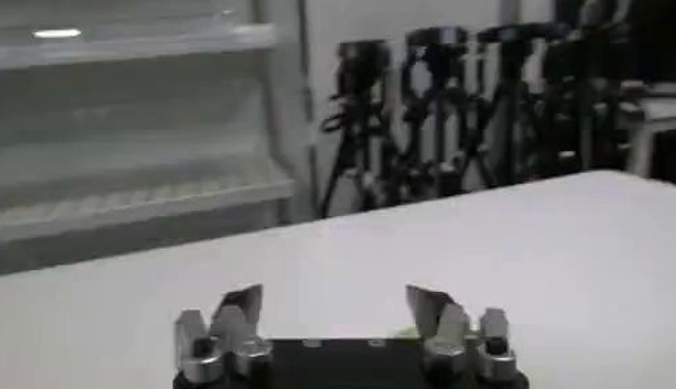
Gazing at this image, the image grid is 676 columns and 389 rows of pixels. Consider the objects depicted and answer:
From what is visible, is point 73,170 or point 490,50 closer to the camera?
point 73,170

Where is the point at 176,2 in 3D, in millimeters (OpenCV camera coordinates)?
(-474, -562, 1261)

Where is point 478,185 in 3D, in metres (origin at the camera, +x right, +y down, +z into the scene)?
(0.508, -0.032, 1.658)

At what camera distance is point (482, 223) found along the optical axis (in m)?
0.647

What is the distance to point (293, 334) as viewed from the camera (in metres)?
0.412

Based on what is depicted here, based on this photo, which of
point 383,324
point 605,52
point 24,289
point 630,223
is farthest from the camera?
point 605,52

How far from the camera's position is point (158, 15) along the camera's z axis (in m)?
1.254

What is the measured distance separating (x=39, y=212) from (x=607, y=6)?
1.966 m

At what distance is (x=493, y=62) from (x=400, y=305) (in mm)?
1363

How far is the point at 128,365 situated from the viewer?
379 millimetres

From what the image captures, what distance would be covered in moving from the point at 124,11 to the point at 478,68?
1.162 m

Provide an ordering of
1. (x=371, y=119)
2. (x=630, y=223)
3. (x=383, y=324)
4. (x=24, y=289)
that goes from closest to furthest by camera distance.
(x=383, y=324) < (x=24, y=289) < (x=630, y=223) < (x=371, y=119)

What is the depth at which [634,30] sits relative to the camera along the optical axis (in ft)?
5.530

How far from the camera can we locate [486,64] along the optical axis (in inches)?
63.22

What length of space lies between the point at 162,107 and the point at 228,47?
413 mm

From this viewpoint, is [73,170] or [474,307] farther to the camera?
[73,170]

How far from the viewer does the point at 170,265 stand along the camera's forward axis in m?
0.563

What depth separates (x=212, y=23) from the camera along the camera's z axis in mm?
1308

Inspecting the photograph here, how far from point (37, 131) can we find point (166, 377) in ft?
3.795

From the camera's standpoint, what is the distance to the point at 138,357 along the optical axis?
0.388m

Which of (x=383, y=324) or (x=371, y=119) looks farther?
(x=371, y=119)

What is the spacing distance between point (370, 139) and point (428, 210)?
0.588 m

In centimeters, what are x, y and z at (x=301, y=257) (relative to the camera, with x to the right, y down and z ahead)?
(-4.7, 8.0, 56.8)
